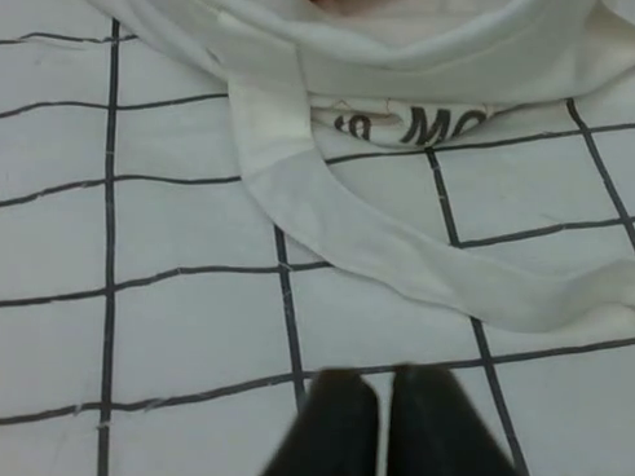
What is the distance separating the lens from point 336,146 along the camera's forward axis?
13.49 inches

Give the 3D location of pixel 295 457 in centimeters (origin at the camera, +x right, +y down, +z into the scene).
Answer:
(-0.2, 1.8, 9.6)

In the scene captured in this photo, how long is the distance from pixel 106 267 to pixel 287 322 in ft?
0.18

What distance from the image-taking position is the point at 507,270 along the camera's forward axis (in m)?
0.29

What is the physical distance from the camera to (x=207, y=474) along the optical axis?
0.892ft

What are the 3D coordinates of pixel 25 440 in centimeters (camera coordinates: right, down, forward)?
(-6.9, 4.7, 28.1)

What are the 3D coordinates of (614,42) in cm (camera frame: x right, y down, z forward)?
(9.2, -6.0, 35.5)

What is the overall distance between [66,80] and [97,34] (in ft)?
0.09

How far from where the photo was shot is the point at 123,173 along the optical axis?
344mm

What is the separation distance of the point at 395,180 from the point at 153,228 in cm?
6.9

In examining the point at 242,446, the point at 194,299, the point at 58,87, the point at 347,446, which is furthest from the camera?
the point at 58,87

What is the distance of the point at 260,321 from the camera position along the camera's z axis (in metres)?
0.30

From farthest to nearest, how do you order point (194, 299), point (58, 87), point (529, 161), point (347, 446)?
point (58, 87), point (529, 161), point (194, 299), point (347, 446)

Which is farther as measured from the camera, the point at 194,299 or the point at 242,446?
the point at 194,299

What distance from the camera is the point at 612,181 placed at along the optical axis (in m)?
0.33

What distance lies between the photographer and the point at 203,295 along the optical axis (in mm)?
309

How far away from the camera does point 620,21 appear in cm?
35.4

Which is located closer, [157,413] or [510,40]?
[157,413]

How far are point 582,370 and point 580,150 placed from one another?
0.08 m

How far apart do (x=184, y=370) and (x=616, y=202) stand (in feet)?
0.42

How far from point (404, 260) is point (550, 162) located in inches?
2.50

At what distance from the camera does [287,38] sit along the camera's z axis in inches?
12.32

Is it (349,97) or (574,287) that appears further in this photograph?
(349,97)
